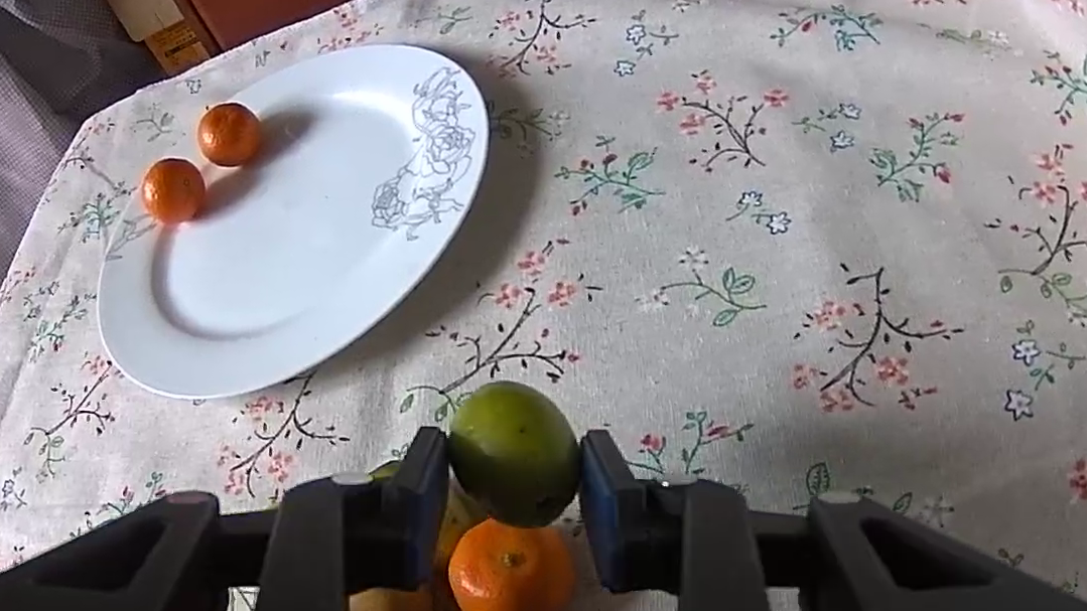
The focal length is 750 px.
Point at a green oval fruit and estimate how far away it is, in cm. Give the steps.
Pixel: (511, 445)
Edge pixels: (464, 402), (567, 505)
Size in the image = sqrt((567 - 464)^2 + (505 - 402)^2) = 146 px
True size ≈ 2.8 cm
Distance = focal length * true size / size in the image = 750 * 2.8 / 146 = 14.4 cm
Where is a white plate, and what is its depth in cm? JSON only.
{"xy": [304, 245], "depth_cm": 31.7}
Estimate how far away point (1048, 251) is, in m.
0.210
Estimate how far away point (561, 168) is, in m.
0.302
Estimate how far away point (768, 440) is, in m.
0.207
